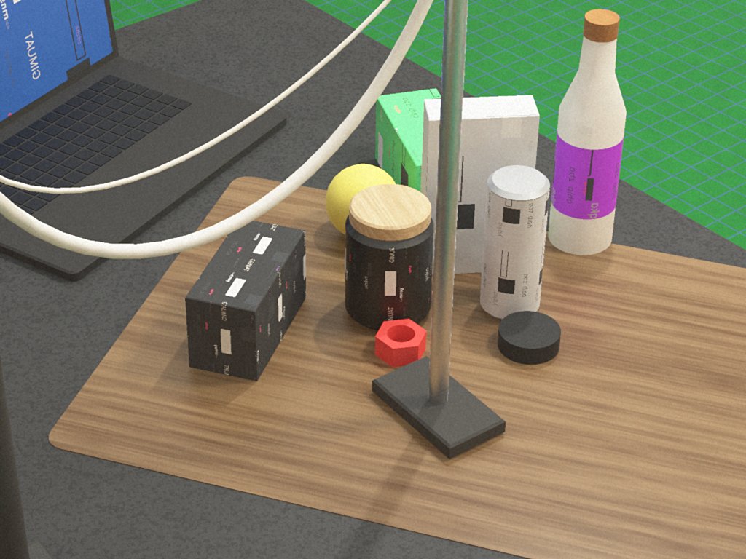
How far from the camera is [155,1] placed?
377.9 centimetres

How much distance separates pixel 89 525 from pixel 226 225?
11.30 inches

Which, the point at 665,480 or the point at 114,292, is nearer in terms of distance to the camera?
the point at 665,480

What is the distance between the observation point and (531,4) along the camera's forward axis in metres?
3.79

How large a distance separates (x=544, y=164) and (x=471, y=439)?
44.7cm

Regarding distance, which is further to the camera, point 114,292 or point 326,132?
point 326,132

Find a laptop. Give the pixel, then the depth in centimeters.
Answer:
(101, 132), 174.4 centimeters

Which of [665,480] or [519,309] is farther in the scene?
[519,309]

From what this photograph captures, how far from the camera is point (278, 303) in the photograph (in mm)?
1458

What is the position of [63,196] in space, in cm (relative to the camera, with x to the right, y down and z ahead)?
(-29.8, -8.0, 164.8)

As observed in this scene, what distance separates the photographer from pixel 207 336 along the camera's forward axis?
4.687 feet

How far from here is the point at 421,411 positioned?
138.9cm

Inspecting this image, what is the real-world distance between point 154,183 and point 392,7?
217.3 centimetres

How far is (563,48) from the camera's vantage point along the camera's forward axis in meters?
3.62

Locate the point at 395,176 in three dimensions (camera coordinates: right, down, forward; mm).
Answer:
(22, -100, 1665)

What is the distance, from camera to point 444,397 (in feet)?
4.57

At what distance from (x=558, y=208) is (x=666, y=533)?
1.270ft

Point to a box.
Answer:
(246, 300)

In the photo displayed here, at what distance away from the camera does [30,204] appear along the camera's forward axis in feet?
5.36
